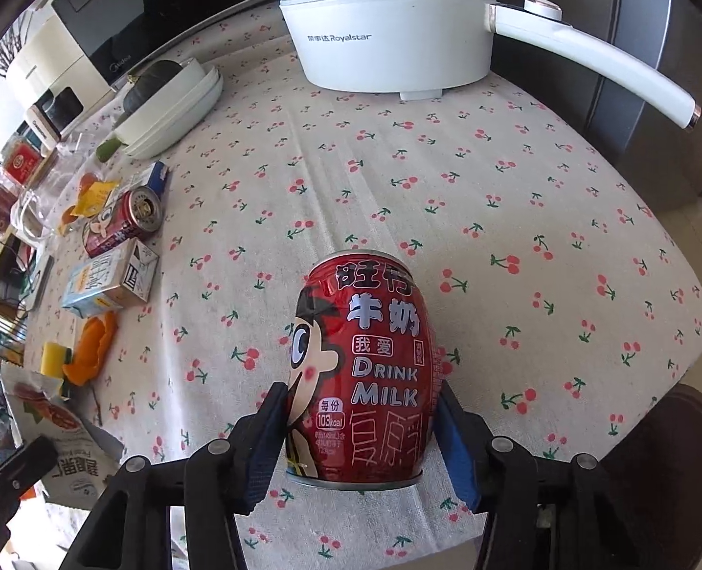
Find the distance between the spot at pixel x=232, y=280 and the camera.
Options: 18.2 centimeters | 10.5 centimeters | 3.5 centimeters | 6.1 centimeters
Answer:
18.2 centimeters
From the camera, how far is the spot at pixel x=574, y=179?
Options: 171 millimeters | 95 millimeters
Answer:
171 millimeters
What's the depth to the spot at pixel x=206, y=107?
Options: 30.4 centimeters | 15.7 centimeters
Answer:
30.4 centimeters
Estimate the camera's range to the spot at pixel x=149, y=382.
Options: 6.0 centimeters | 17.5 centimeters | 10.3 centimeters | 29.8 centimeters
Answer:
17.5 centimeters
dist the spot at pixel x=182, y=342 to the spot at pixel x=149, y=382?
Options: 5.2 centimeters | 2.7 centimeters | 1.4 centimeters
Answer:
5.2 centimeters
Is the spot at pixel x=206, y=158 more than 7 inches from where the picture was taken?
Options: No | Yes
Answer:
Yes
